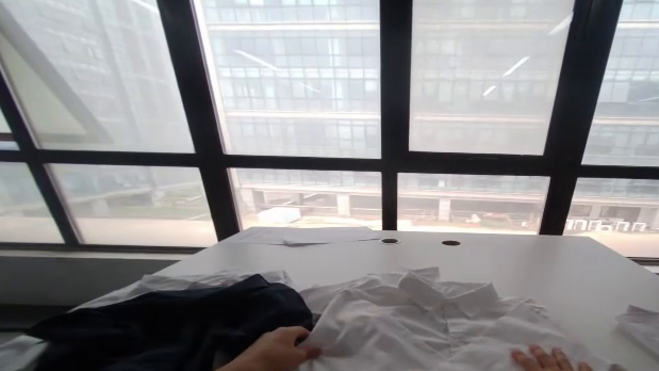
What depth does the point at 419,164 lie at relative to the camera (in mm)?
1579

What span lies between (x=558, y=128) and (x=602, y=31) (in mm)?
497

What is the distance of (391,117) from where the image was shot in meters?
1.572

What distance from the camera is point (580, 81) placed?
4.505 feet

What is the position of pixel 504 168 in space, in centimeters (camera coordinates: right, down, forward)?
(81.6, -12.5, 151.0)

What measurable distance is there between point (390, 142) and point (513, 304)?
3.907 feet

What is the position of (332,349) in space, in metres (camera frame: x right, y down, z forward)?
(-0.002, 0.309, 0.454)

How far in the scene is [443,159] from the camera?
154.5 cm

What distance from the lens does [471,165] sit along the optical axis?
5.079 ft

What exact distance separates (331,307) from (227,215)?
148.5 cm

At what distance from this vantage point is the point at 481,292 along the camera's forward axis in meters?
0.564

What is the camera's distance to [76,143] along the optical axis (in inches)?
92.04

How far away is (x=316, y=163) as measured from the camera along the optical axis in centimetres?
177.0

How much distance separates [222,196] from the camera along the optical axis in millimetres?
1893

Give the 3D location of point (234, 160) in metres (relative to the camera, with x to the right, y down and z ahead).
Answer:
(-0.390, -0.124, 1.758)

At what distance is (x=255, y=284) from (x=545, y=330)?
0.531 metres

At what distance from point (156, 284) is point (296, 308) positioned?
1.107ft
